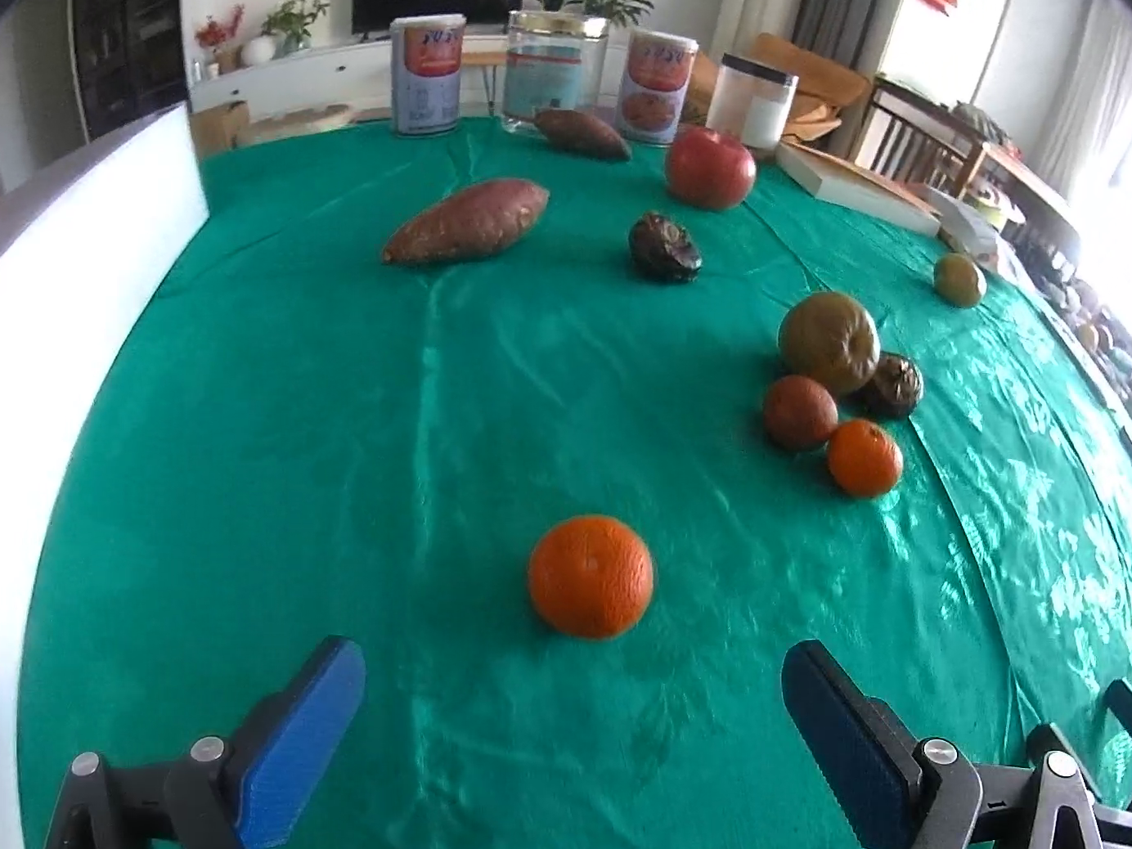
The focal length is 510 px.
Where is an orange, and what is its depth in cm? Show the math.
Position in the image: (590, 577)
Opposite edges: (527, 577), (653, 577)
Apparent size = 653 - 527 = 126 px
Actual size ~ 3.5 cm
Depth = focal length * actual size / apparent size = 510 * 3.5 / 126 = 14.2 cm
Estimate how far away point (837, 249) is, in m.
0.34
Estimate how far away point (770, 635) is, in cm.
15.4
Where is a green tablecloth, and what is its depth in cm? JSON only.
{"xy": [494, 413], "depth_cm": 18.9}
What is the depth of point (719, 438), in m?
0.20
